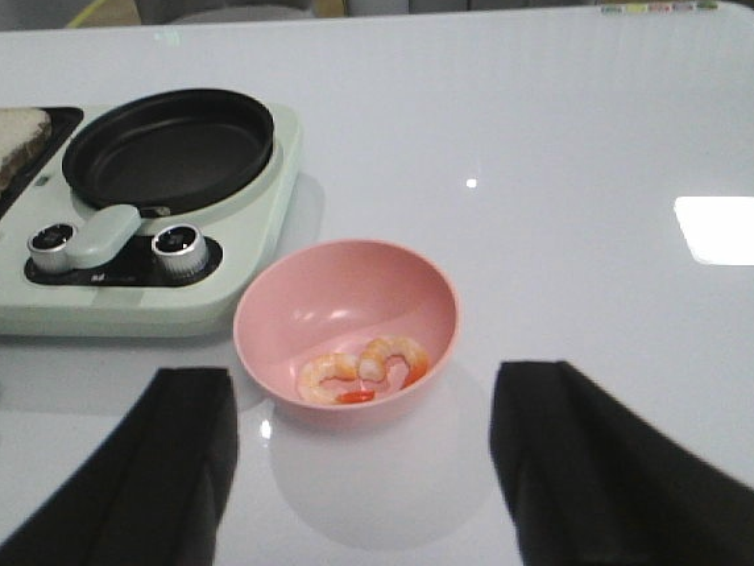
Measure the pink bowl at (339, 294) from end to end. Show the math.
Actual size ≈ 12.6 cm
Endpoints: (233, 333), (455, 333)
Size in the image = 455 - 233 = 222 px
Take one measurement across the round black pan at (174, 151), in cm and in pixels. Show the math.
Actual size ≈ 15.8 cm
Endpoints: (66, 179), (273, 127)
Size in the image = √((273 - 66)² + (179 - 127)²) = 213 px
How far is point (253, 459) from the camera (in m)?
0.377
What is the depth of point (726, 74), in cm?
65.8
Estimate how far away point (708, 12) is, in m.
0.773
